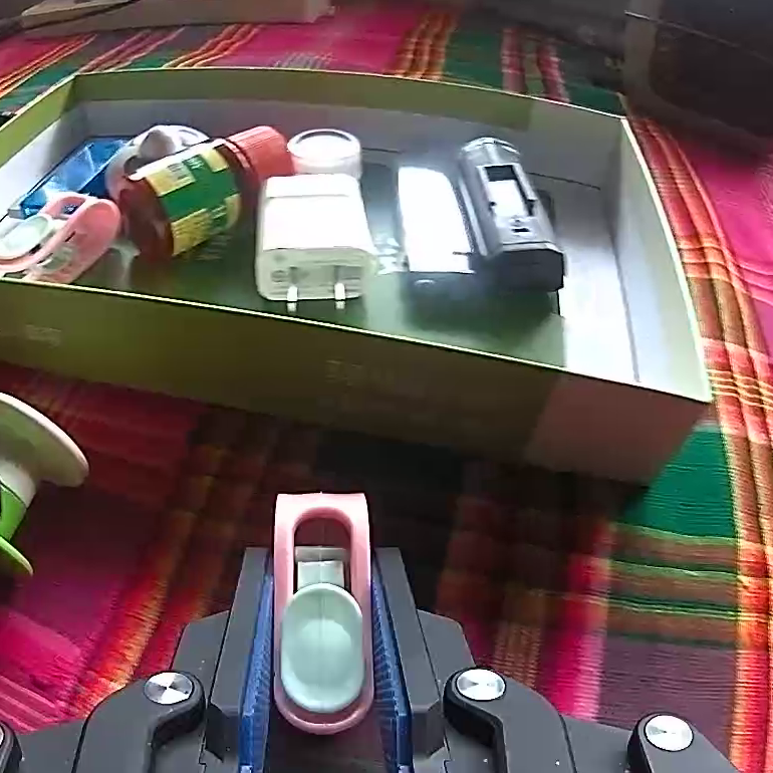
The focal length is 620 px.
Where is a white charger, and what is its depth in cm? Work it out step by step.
Pixel: (315, 244)
Edge pixels: (258, 241), (371, 241)
Size in pixels = 371 - 258 = 113 px
True size ≈ 3.3 cm
Distance from the camera = focal length · true size / size in pixels = 620 · 3.3 / 113 = 18.1 cm
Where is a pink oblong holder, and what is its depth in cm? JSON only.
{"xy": [293, 511], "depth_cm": 11.8}
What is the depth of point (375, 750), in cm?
10.9
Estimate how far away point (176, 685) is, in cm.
7.9
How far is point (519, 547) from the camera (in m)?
0.14
